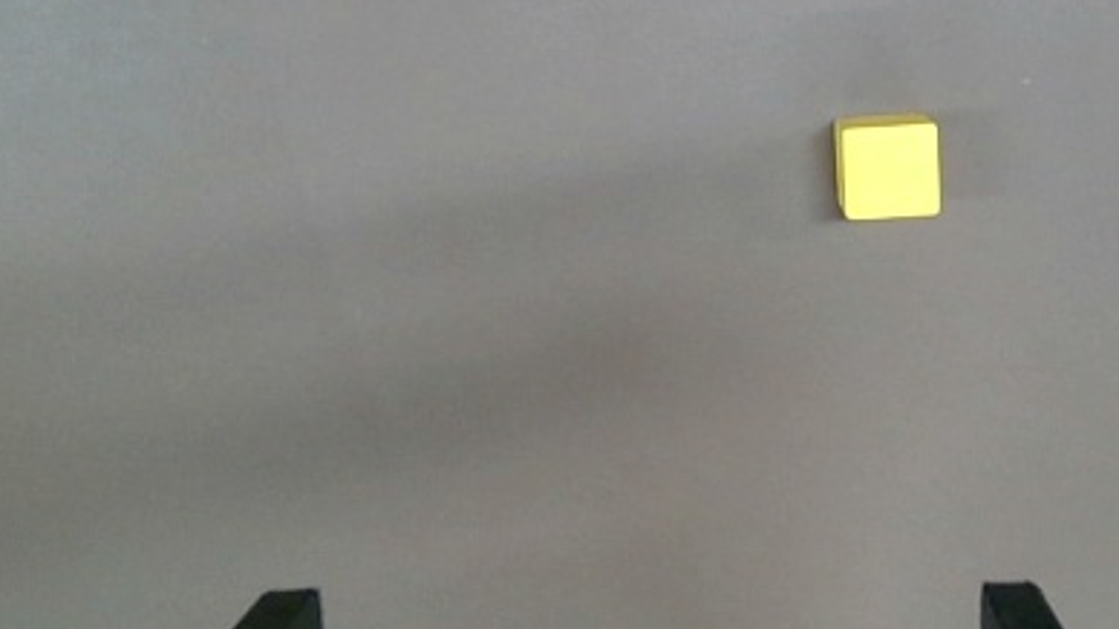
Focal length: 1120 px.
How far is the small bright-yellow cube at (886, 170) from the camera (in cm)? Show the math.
Physical size ≈ 5.3 cm
Endpoints: (886, 116), (886, 217)
Size in pixels = 217 − 116 = 101 px
Depth = focal length × physical size ÷ size in pixels = 1120 × 5.3 ÷ 101 = 58.8 cm
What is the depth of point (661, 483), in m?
0.674
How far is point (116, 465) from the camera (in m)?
0.676
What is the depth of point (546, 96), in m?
0.630
